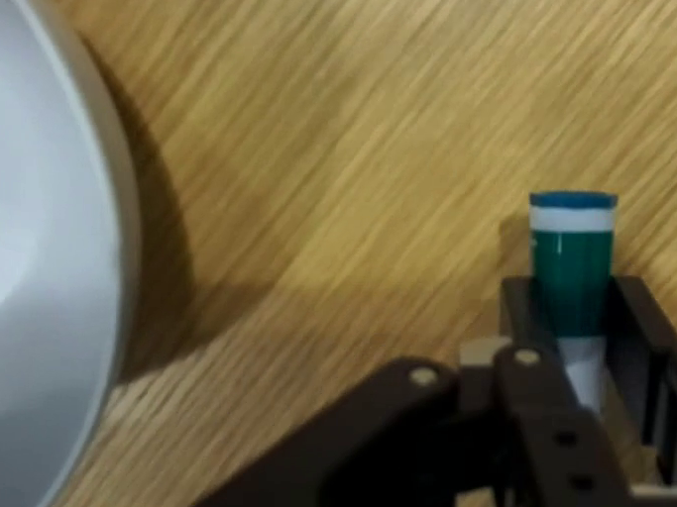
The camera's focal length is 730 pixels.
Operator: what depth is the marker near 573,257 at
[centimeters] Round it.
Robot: 16 cm.
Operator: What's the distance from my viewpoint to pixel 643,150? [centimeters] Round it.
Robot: 19 cm.
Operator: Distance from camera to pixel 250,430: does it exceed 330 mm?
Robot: No.
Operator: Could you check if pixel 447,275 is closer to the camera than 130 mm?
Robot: No.
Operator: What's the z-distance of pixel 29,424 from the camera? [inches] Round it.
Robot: 7 in.
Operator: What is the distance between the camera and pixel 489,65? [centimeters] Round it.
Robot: 18 cm.
